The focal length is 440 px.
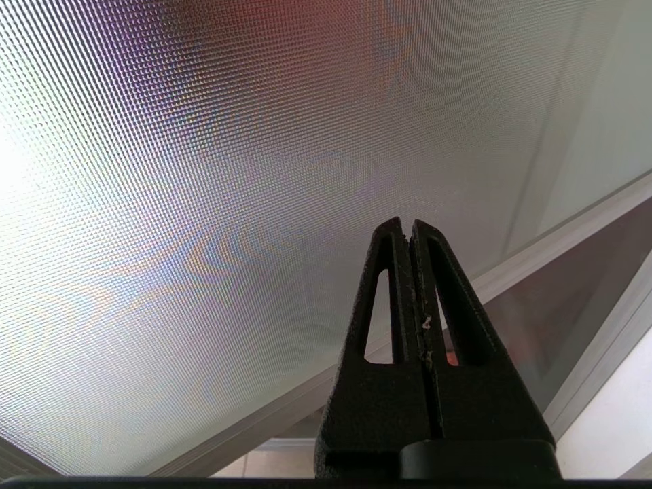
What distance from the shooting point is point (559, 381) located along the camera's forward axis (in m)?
0.72

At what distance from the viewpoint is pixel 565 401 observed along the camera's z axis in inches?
30.34

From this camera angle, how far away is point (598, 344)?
0.64 m

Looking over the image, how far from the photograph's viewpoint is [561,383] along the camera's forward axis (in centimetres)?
72.3

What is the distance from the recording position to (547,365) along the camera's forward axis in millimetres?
666

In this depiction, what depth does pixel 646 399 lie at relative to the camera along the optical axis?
608 mm

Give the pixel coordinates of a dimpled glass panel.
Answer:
(171, 204)

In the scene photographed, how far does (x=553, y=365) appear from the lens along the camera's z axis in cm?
67.1

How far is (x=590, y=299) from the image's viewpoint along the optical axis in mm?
553
